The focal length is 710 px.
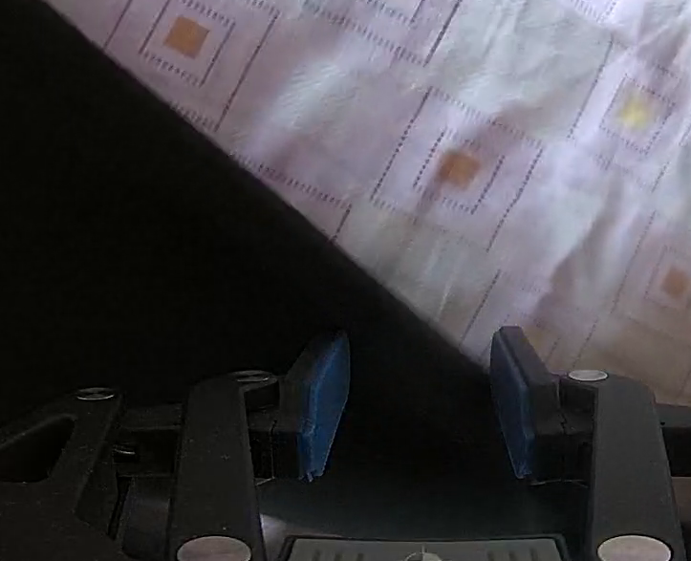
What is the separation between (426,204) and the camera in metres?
0.16

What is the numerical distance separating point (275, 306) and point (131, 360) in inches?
1.34

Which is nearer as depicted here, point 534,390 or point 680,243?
point 534,390

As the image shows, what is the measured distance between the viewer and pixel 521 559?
64mm

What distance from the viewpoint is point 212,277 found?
0.15 metres

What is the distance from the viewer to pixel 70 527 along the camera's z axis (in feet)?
0.23

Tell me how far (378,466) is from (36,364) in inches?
3.14

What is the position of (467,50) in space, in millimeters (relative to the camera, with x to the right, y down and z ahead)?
(28, -53, 154)

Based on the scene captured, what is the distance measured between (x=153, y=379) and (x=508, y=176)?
94 mm

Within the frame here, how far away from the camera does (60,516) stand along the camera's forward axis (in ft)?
0.24

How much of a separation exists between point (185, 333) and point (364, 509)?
0.189 feet

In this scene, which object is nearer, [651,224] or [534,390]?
[534,390]

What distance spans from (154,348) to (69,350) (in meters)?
0.02

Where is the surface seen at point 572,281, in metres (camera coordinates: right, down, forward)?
(0.056, 0.001, 0.167)

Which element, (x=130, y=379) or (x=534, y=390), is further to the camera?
(x=130, y=379)

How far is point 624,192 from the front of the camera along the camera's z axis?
0.542 ft

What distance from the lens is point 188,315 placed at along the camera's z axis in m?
0.15

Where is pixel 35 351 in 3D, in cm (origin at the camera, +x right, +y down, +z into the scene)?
(-6.8, 1.7, 14.4)

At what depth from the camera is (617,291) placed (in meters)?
0.17

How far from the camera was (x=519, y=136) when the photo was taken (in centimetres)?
15.9
